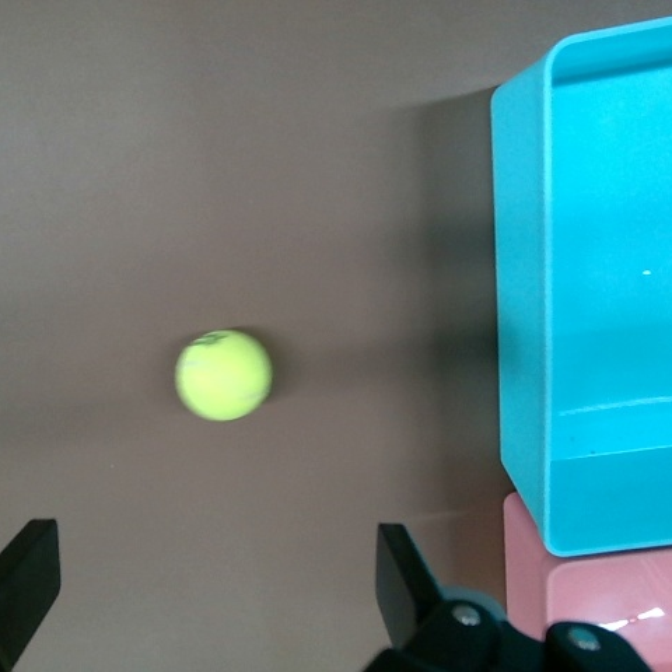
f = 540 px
- the small fuzzy yellow-green tennis ball grasp width (cm): 7.2
- the small fuzzy yellow-green tennis ball camera range (cm): 38.8
